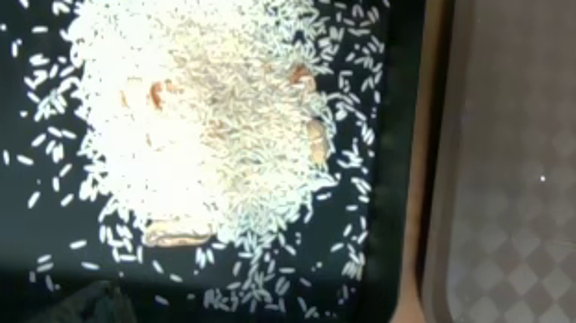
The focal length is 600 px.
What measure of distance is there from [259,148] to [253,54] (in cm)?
4.6

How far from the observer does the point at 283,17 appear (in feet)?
0.969

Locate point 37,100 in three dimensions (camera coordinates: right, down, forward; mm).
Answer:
(-110, -28, 286)

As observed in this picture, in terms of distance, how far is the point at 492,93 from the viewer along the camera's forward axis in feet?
0.961

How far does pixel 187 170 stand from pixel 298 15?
92 mm

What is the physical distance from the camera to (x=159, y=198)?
0.280 meters

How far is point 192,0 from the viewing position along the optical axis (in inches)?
11.56

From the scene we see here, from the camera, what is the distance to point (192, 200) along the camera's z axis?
0.280 metres

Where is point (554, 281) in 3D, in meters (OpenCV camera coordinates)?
(0.129, 0.059, 0.281)

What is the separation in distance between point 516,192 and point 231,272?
14.0 cm

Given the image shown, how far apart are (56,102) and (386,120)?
0.151m

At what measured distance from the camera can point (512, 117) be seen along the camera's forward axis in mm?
292

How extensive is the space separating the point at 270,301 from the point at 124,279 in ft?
0.206

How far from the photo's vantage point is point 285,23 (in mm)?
295

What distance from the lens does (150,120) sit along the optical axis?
0.928ft

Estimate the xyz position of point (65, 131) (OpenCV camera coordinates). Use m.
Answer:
(-0.097, -0.014, 0.284)

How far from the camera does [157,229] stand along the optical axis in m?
0.278

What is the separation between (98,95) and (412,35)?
14.8 cm
